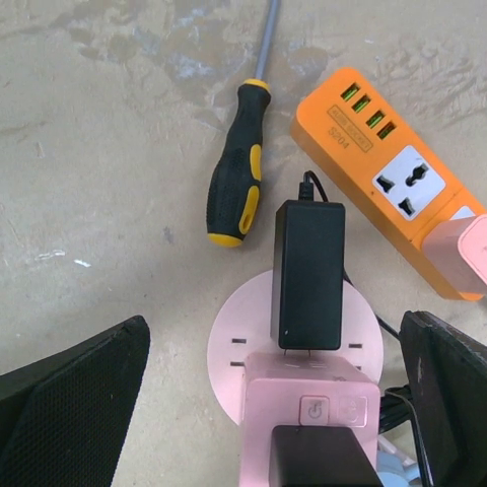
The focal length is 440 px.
After a horizontal flip of the picture, would the pink socket cube seen at column 310, row 401 sit further to the left or right than the pink charger?
right

From the camera's view, which of left or right makes the statement 'the orange power strip lies to the ___ of the pink charger' untrue?
right

If the robot's leftward approach in the camera view was meant to end in line with the orange power strip, which error did it make, overshot or stopped short?
overshot

